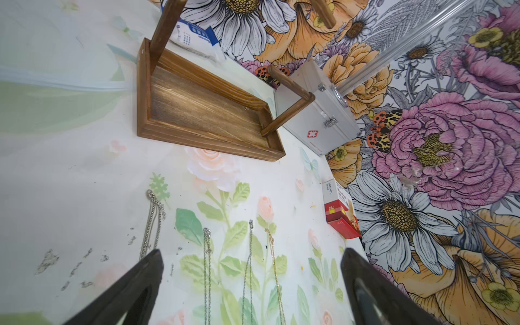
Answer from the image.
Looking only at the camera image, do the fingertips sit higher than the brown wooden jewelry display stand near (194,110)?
no
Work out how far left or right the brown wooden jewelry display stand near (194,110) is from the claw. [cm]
left: 11.1
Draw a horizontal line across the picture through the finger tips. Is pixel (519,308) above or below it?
below
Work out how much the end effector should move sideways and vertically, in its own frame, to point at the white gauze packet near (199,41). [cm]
left: 12.0, up: 12.0
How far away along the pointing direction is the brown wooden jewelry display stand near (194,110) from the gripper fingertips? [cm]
27.4
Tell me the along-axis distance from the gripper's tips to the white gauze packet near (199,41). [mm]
404
